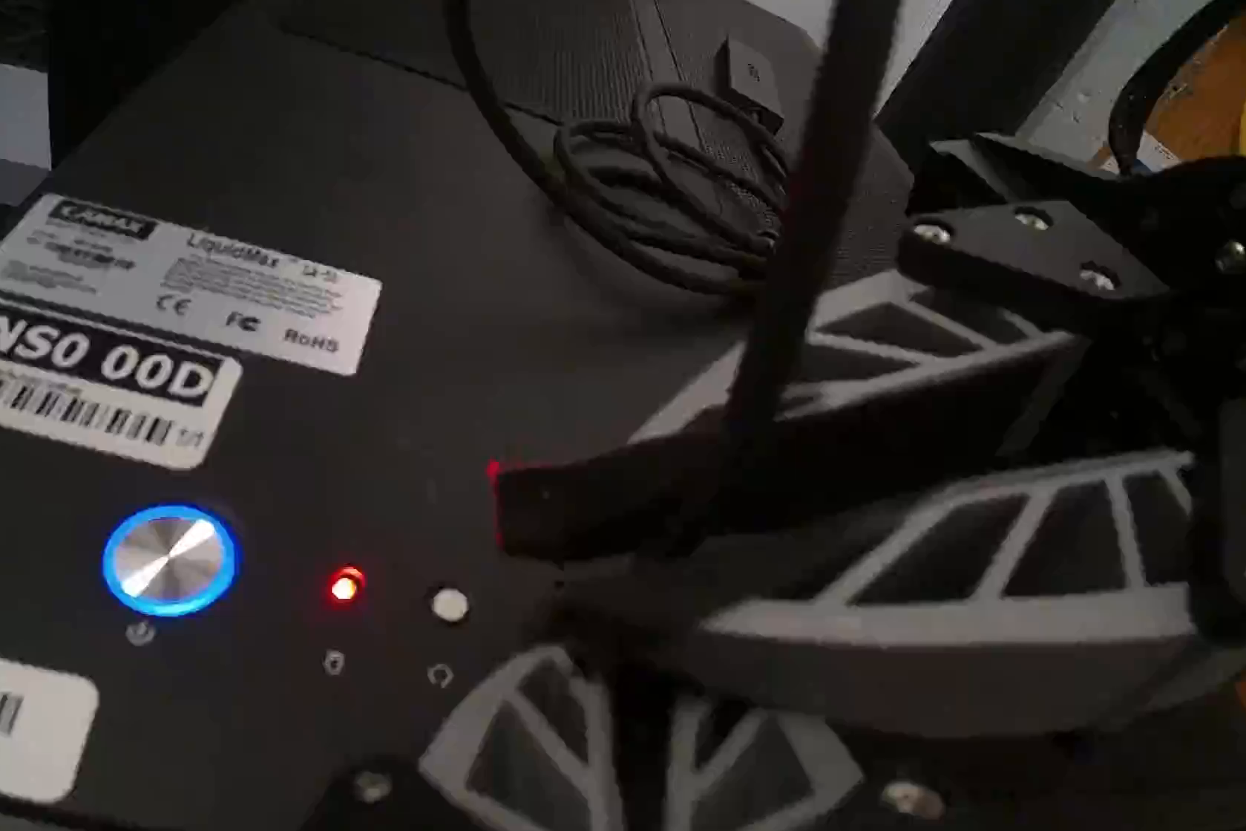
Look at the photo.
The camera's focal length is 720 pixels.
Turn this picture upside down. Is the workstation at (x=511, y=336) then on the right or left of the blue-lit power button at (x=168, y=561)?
Left
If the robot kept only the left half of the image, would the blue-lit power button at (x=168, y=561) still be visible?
Yes
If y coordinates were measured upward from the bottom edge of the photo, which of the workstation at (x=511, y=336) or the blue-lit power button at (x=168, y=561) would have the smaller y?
The blue-lit power button
